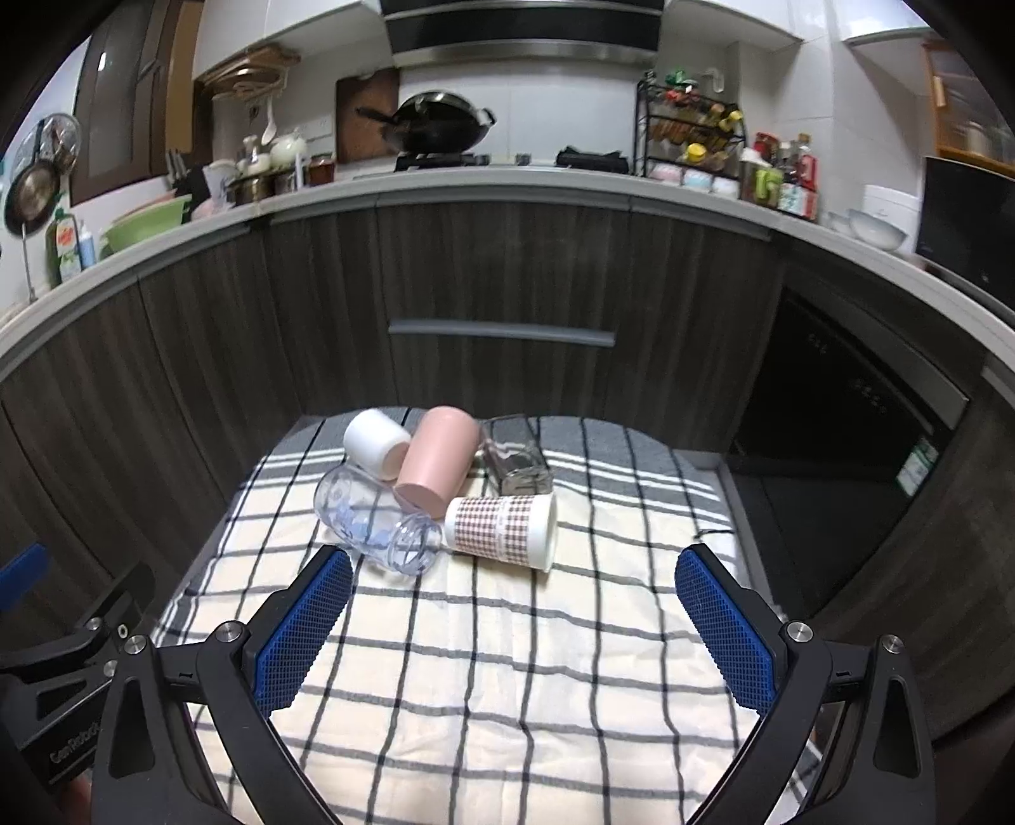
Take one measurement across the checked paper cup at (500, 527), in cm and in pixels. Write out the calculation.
Real span ≈ 5.6 cm
Edges: (500, 497), (500, 560)
Span in pixels = 560 − 497 = 63 px
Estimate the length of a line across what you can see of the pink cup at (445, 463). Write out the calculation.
Real span ≈ 6.6 cm
Edges: (408, 448), (467, 472)
Span in pixels = √((467 − 408)² + (472 − 448)²) = 64 px
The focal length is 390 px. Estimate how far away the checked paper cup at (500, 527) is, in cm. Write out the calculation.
Depth = focal length × real span / span in pixels = 390 × 5.6 / 63 = 34.7 cm
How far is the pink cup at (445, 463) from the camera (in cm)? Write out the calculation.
Depth = focal length × real span / span in pixels = 390 × 6.6 / 64 = 40.2 cm
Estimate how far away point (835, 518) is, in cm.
51.4
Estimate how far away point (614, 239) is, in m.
0.778
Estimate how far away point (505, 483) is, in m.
0.363
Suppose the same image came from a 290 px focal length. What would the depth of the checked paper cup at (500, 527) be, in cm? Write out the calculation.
Depth = focal length × real span / span in pixels = 290 × 5.6 / 63 = 25.8 cm
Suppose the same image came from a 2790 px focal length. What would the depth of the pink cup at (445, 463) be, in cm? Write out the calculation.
Depth = focal length × real span / span in pixels = 2790 × 6.6 / 64 = 287.7 cm
